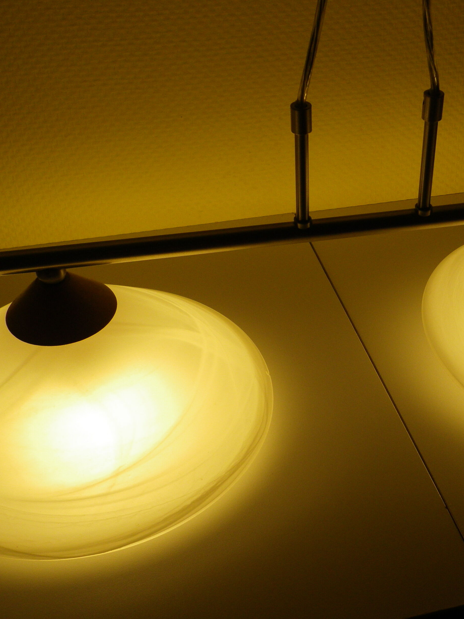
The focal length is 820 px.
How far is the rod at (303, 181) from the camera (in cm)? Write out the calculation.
Opposite edges: (302, 134), (302, 228)
Real size ~ 6.7 cm
Size in pixels = 228 - 134 = 94 px
Distance from the camera = focal length * real size / size in pixels = 820 * 6.7 / 94 = 58.4 cm
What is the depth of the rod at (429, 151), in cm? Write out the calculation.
Opposite edges: (434, 89), (421, 216)
Real size ~ 9.3 cm
Size in pixels = sqrt((434 - 421)**2 + (216 - 89)**2) = 128 px
Distance from the camera = focal length * real size / size in pixels = 820 * 9.3 / 128 = 59.6 cm
